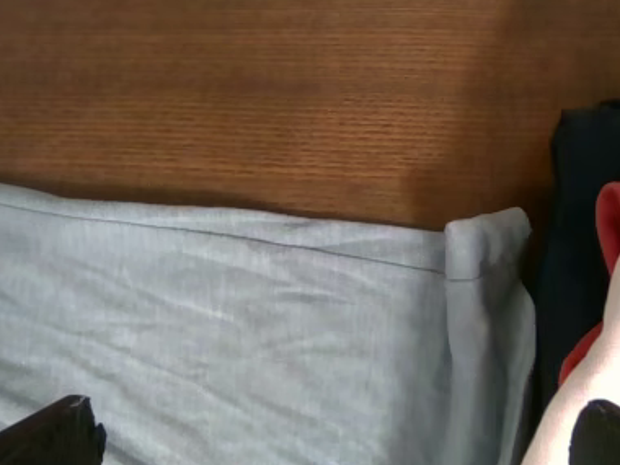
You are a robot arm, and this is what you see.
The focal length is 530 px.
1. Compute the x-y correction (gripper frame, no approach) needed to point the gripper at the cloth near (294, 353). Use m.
Shift 0.017 meters left and 0.061 meters down.
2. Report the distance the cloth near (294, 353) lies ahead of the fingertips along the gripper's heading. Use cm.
About 10.1 centimeters, forward only.
